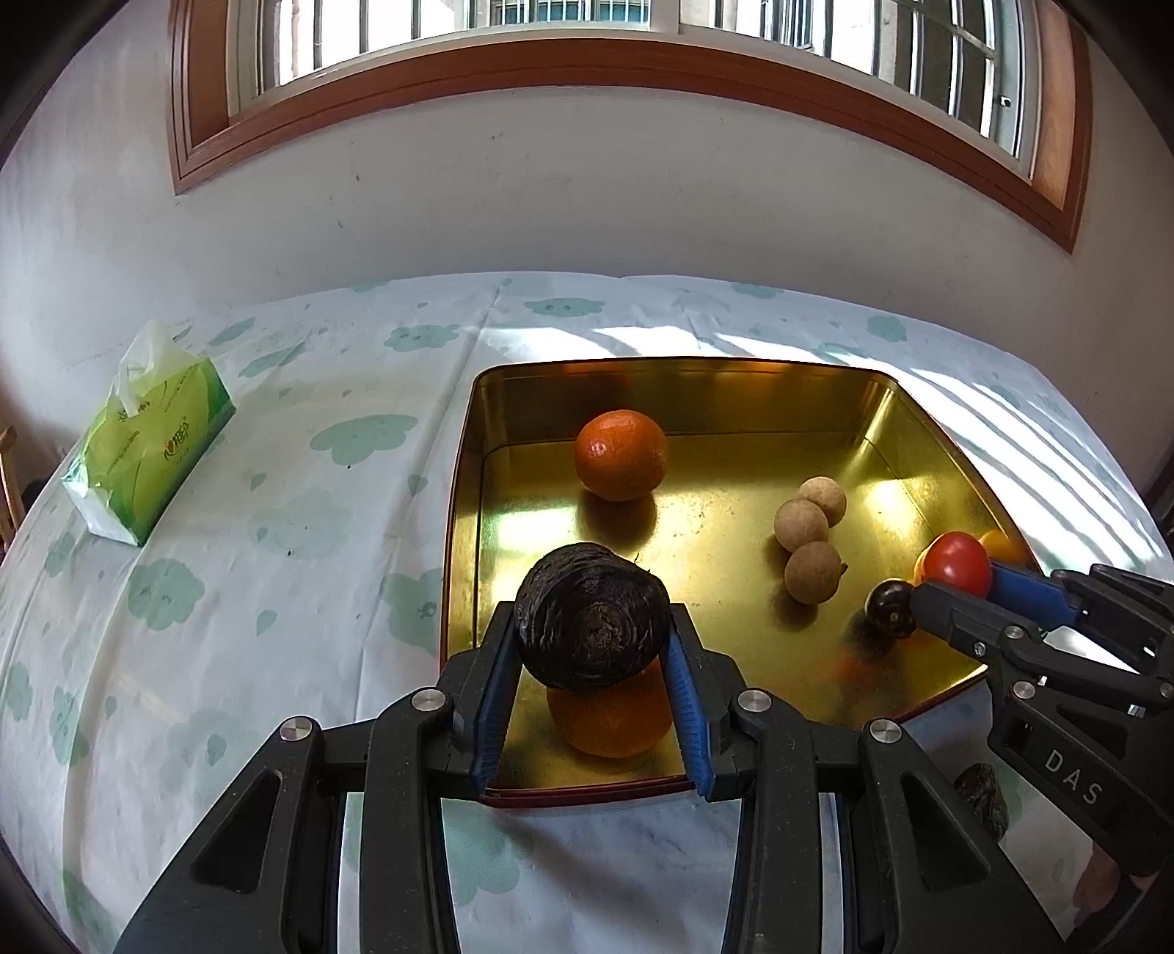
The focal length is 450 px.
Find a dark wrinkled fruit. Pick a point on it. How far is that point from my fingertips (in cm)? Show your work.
Where the fingertips would meet: at (588, 614), depth: about 13.1 cm
Dark wrinkled fruit: at (593, 621), depth: about 10.2 cm
Ahead = object depth - fingertip depth = 10.2 - 13.1 = -2.9 cm
Right of the fingertips: about 0.1 cm
Down from the fingertips: about -0.6 cm
Distance = sqrt(ahead^2 + right^2 + down^2) = sqrt((-2.9)^2 + 0.1^2 + (-0.6)^2) = 3.0 cm
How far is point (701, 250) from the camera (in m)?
0.505
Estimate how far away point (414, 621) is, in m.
0.162
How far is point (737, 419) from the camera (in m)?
0.238
